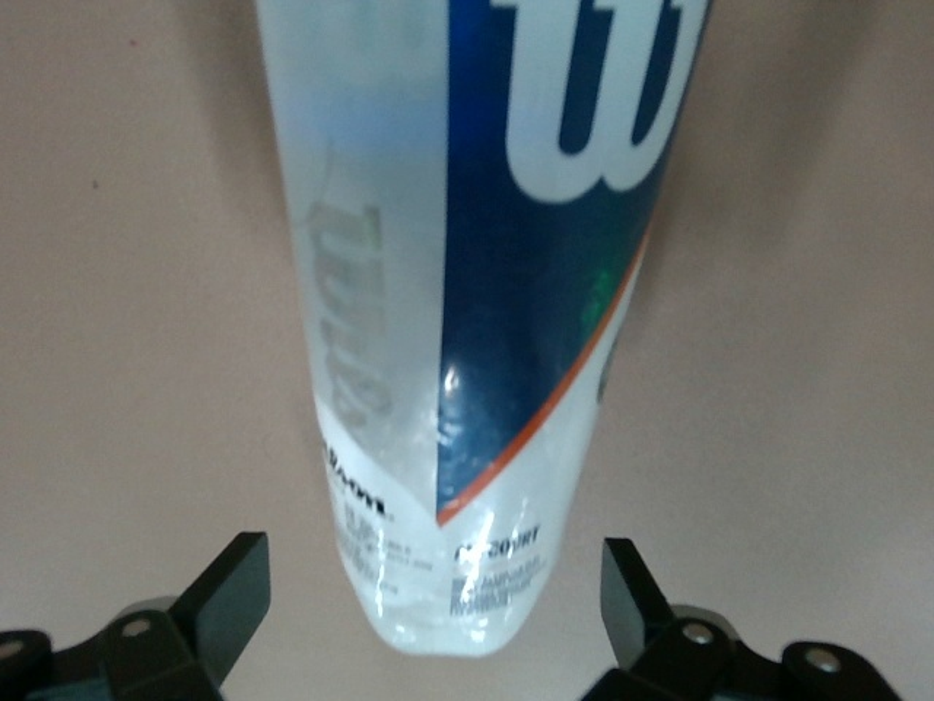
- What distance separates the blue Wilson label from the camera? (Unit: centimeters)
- about 9.1 centimeters
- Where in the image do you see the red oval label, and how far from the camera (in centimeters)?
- not in frame
